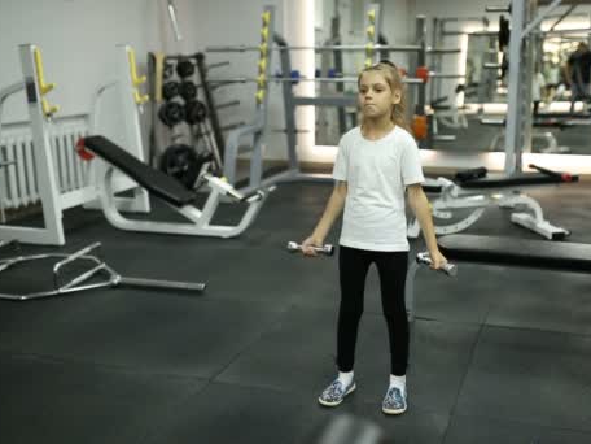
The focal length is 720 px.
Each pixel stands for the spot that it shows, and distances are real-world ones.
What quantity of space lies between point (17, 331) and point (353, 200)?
5.28 ft

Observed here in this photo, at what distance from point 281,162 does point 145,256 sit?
313 cm

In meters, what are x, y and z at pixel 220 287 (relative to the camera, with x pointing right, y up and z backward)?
(-0.35, -0.30, -3.39)

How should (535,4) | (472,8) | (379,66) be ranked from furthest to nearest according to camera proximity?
1. (472,8)
2. (535,4)
3. (379,66)

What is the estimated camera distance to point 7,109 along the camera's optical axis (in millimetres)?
4683

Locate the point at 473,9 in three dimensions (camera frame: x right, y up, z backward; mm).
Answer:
(1598, 1901, -6418)

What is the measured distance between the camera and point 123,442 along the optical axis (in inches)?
79.3

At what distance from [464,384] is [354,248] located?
2.14ft

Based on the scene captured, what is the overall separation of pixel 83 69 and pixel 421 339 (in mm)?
3630

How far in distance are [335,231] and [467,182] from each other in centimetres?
89

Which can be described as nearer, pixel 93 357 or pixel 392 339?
pixel 392 339

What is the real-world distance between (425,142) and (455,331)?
4262 mm

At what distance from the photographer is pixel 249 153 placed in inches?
273

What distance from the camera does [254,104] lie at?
266 inches

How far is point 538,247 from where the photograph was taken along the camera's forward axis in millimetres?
2615

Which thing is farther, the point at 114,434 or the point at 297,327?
the point at 297,327

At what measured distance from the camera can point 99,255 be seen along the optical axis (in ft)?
13.1

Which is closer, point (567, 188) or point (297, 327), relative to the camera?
point (297, 327)

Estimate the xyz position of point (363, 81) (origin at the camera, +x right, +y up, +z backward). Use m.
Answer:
(0.18, 0.37, -1.90)

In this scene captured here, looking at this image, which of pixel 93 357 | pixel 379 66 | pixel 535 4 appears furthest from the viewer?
pixel 535 4

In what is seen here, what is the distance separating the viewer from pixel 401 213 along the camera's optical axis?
199cm

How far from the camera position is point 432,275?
137 inches

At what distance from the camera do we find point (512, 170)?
427cm
